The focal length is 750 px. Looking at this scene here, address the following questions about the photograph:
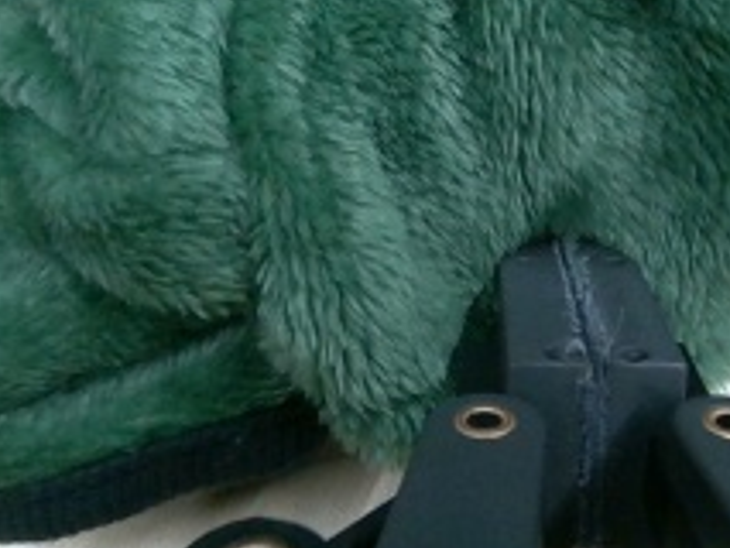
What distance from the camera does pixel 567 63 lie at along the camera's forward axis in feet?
0.327

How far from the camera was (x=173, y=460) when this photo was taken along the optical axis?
0.122 metres

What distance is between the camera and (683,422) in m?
0.068

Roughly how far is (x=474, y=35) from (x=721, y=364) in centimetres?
5.9

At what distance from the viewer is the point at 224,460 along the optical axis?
12.6 cm

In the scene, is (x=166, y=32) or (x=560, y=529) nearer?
(x=560, y=529)

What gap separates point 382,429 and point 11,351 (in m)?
0.054

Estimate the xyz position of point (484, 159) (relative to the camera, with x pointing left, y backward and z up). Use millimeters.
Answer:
(-18, -107, 17)

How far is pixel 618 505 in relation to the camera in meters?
0.078

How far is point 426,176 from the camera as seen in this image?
0.109 m

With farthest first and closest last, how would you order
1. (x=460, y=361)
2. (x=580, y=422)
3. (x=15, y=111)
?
(x=15, y=111)
(x=460, y=361)
(x=580, y=422)

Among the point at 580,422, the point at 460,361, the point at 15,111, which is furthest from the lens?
the point at 15,111

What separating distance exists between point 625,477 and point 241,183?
0.066 metres

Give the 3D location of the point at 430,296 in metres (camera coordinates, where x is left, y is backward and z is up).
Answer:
(-0.009, -0.095, -0.003)

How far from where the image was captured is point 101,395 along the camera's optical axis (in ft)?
0.346

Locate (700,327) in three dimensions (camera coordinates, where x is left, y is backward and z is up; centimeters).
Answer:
(-4.4, -9.2, -0.7)

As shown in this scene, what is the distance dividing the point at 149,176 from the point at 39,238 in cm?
2.3

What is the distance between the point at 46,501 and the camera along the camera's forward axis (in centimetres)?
11.8

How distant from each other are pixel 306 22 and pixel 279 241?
3.1 cm

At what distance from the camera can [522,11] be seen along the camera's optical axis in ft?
0.323

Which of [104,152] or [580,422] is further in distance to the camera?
[104,152]

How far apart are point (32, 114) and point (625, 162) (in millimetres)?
86

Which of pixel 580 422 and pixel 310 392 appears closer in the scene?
pixel 580 422
